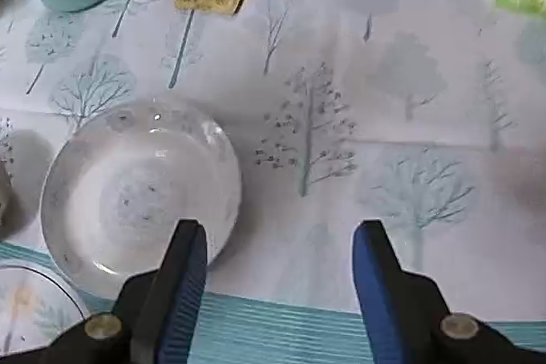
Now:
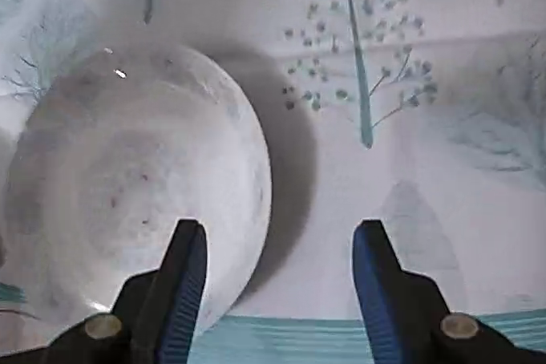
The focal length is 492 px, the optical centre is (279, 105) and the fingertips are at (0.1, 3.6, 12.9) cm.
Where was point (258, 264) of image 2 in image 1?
[215, 258]
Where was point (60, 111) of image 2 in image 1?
[100, 134]
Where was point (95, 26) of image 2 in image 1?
[131, 82]
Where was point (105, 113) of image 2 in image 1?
[132, 141]
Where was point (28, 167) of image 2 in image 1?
[67, 166]
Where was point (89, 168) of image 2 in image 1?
[112, 176]
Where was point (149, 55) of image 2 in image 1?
[172, 110]
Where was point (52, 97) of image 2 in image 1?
[96, 123]
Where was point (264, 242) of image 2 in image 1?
[224, 245]
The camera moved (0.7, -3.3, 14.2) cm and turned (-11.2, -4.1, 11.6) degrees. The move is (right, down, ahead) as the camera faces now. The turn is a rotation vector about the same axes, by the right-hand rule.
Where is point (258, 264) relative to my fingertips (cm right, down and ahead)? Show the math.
In image 1: (215, 258)
Lens distortion: small
Without the rotation = (215, 258) rotated by (11.2, 4.1, -11.6) degrees = (273, 163)
Shift in y = 163 - 264 = -101 px
Pixels from centre = 163 - 105 = 58 px
Depth = (focal length * move down - pixels from centre * move ahead) / shift = (492 * (-3.3) - 58 * 14.2) / (-101) = (-1623.6 - 823.6) / (-101) = -2447.2 / (-101) = 24.2 cm
Right of the camera ≈ -1.0 cm
Down from the camera ≈ 8.1 cm
Offset = (right, down, depth) - fingertips = (-1.0, 8.1, 24.2) - (0.1, 3.6, 12.9) = (-1.1, 4.5, 11.3) cm
Is that point where the fingertips would close? no
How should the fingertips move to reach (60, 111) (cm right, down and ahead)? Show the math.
In image 1: (100, 134)
Lens distortion: noticeable, but triangulation still works here
Without the rotation = (100, 134) rotated by (11.2, 4.1, -11.6) degrees = (138, 70)
Shift in x = 138 - 60 = 78 px
Pixels from centre = 138 - 279 = -141 px
Depth = (focal length * move right - pixels from centre * move ahead) / shift = (492 * 0.7 - (-141) * 14.2) / 78 = (344.4 - (-2002.2)) / 78 = 2346.6 / 78 = 30.1 cm
Right of the camera ≈ -14.4 cm
Down from the camera ≈ 0.4 cm
Offset = (right, down, depth) - fingertips = (-14.4, 0.4, 30.1) - (0.1, 3.6, 12.9) = (-14.5, -3.2, 17.2) cm
Is that point where the fingertips would close? no
